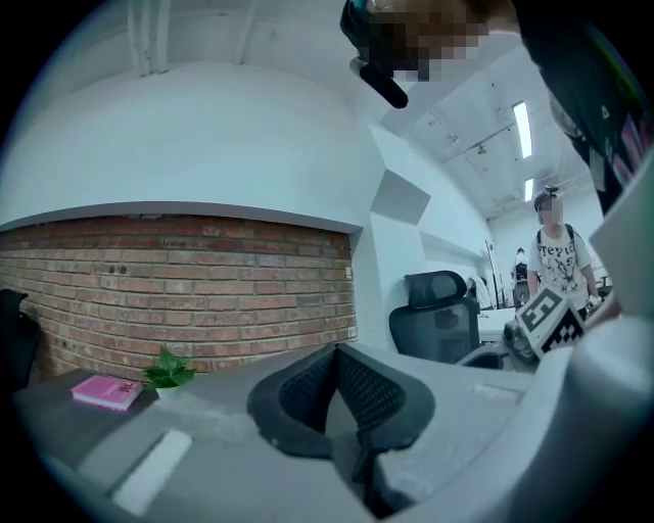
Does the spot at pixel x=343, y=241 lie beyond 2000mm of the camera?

nope

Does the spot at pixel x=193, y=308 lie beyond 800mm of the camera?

nope

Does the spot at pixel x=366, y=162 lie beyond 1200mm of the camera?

nope

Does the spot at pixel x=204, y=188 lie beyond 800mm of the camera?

nope

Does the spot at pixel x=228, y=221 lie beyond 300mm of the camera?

yep

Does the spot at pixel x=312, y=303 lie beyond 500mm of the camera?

yep

